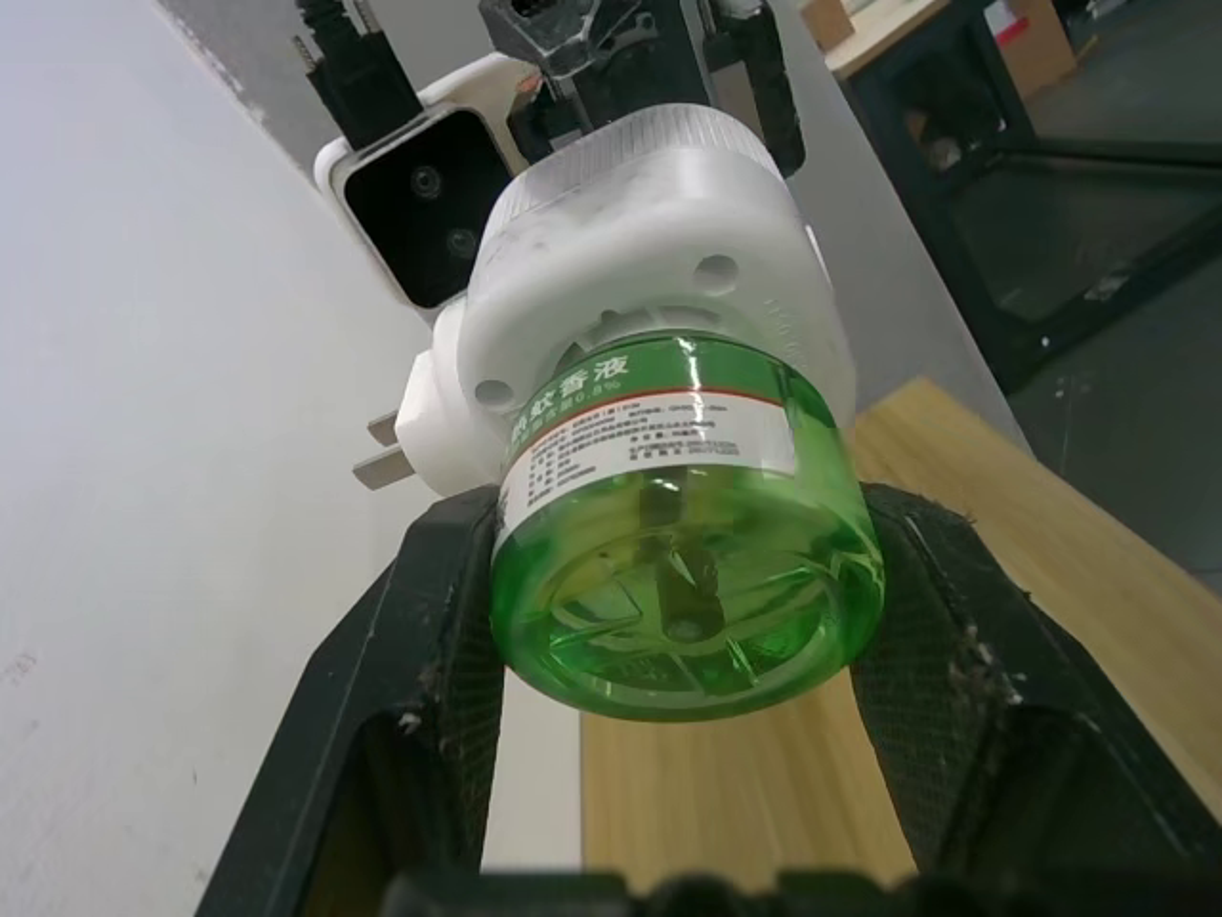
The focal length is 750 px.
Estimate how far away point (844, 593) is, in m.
0.077
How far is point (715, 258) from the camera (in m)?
0.094
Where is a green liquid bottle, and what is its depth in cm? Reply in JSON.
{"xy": [690, 562], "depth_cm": 7.5}
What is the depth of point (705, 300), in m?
0.095
